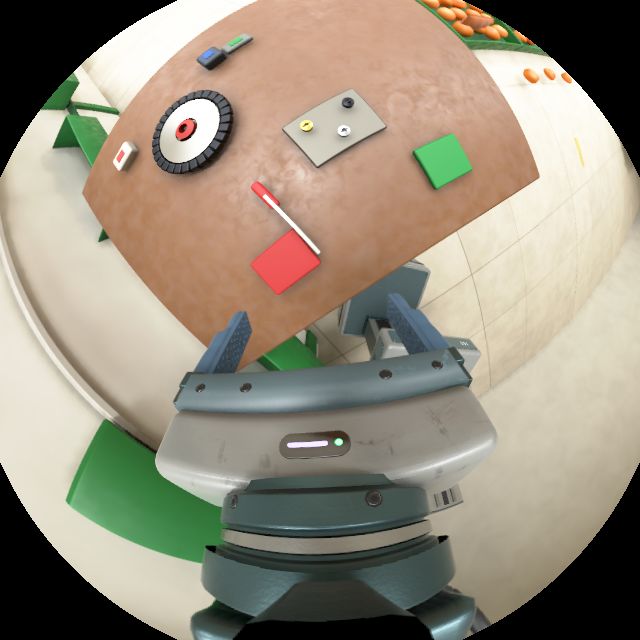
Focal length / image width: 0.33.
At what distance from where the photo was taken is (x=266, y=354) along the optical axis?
1.985 feet

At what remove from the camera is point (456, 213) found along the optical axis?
0.383 m

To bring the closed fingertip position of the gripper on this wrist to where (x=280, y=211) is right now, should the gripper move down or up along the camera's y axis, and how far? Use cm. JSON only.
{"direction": "up", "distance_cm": 20.9}

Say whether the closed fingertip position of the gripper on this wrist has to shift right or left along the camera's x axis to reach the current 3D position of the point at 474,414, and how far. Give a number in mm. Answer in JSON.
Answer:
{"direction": "right", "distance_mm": 48}

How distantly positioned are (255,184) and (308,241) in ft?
0.540

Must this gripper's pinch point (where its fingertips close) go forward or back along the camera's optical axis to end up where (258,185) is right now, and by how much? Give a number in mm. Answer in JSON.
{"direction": "forward", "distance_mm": 186}

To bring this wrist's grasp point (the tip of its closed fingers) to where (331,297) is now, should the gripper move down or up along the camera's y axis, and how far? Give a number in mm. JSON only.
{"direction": "up", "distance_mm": 49}

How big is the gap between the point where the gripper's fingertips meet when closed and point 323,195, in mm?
332

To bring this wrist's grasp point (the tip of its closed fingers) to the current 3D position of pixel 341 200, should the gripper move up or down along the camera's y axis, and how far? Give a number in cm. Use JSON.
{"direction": "up", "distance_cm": 24.2}

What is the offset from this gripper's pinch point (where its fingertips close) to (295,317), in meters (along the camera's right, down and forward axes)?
(-0.060, -0.001, 0.370)

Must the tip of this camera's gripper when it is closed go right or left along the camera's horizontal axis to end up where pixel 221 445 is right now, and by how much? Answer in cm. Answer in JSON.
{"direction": "left", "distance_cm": 2.7}

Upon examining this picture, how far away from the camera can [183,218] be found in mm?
391

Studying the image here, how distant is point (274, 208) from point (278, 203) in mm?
15

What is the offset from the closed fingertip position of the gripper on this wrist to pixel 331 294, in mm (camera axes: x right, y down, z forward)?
(30, -55, 337)

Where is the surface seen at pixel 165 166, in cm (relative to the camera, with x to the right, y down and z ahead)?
(-34.5, -34.3, 29.1)

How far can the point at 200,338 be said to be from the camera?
57.3 cm

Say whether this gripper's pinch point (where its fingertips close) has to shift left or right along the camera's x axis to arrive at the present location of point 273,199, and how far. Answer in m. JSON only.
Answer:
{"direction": "left", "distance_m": 0.091}

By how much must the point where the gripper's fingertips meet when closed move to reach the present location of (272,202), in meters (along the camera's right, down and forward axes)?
(-0.092, -0.226, 0.201)

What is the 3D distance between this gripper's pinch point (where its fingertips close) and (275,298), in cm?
36.1
